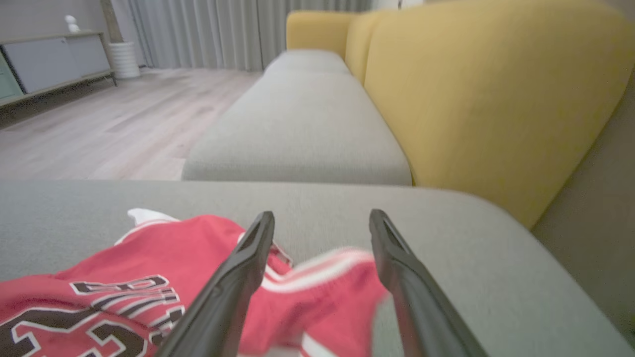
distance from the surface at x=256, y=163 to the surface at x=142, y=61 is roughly 383.2 cm
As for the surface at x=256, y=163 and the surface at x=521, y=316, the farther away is the surface at x=256, y=163.
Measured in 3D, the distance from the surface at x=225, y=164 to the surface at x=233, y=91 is 208.6 cm.
